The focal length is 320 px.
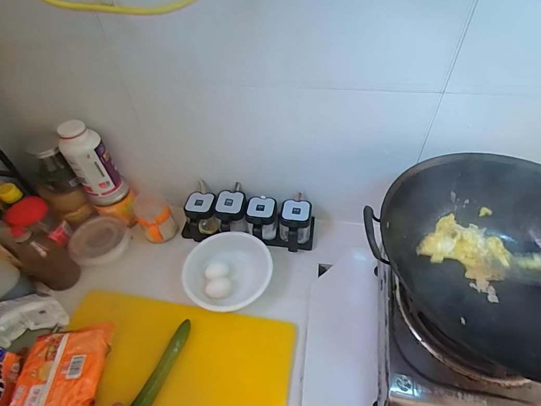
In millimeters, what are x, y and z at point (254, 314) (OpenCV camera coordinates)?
(-33, 233, 677)

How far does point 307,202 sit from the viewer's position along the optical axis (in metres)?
0.777

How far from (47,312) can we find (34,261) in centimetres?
11.3

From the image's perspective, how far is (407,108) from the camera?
89.5 centimetres

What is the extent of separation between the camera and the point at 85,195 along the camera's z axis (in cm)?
81.4

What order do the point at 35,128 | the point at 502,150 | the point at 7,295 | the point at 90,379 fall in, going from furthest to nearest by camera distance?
the point at 502,150, the point at 35,128, the point at 7,295, the point at 90,379

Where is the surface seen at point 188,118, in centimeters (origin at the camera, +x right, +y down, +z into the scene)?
(-20.6, -21.2, 81.2)

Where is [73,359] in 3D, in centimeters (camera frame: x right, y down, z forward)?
(-35.8, 28.5, 58.6)

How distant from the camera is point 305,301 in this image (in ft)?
2.265

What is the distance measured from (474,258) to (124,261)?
0.750 m

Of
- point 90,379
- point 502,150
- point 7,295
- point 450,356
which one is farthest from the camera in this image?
point 502,150

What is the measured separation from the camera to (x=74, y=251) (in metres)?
0.761

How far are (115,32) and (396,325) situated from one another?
28.83 inches

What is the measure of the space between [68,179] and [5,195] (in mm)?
124

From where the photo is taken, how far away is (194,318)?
0.687 metres

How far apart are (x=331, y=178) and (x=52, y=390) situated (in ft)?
2.466

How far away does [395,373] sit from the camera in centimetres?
48.5

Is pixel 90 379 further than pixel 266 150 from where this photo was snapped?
No

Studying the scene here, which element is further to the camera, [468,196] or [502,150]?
[502,150]

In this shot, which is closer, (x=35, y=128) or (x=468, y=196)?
(x=468, y=196)

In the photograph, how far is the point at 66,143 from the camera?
0.696 meters

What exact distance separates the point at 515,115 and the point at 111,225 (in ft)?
5.563

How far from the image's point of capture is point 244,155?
0.831 m
